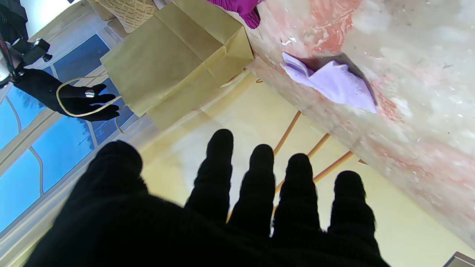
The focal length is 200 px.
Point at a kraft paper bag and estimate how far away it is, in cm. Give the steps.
Pixel: (185, 52)
Edges: (125, 103), (229, 16)
Apparent span = √((229 − 125)² + (103 − 16)²) = 136 px
Real span ≈ 27.3 cm
Distance = focal length × real span / apparent span = 200 × 27.3 / 136 = 40.1 cm
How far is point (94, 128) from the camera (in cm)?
61.3
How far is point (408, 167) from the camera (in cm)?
30.1
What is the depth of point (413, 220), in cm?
37.7
